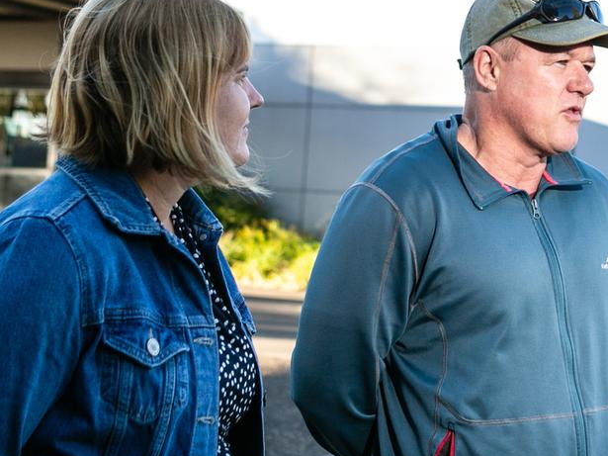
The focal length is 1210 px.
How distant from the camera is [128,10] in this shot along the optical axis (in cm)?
221

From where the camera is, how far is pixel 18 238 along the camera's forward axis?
1.98 metres

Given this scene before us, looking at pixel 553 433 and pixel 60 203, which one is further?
pixel 553 433

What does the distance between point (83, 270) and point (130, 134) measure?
0.29 metres

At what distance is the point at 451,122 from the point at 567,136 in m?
0.35

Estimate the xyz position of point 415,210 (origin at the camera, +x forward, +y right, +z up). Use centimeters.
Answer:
(279, 26, 4)

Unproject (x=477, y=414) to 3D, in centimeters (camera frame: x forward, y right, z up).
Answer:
(265, 38, -41)

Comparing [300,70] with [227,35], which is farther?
[300,70]

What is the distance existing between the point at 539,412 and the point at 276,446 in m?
5.36

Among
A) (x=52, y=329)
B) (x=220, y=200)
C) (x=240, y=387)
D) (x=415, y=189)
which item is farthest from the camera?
(x=220, y=200)

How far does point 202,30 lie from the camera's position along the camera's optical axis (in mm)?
2223

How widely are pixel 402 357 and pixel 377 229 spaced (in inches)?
11.9

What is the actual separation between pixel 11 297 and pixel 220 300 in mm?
572

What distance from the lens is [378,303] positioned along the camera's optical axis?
2768mm

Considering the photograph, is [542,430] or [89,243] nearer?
[89,243]

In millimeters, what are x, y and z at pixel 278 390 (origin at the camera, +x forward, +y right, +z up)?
(9925, -209, -1328)

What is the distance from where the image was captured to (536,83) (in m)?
2.89

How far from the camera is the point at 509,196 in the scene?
285 centimetres

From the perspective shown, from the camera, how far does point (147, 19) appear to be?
2.20 meters

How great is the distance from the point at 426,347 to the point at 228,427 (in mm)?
573

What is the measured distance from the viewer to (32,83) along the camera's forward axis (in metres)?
23.3

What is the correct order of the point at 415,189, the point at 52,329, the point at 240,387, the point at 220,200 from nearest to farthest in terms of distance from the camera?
the point at 52,329
the point at 240,387
the point at 415,189
the point at 220,200

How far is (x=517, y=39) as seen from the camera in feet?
9.53
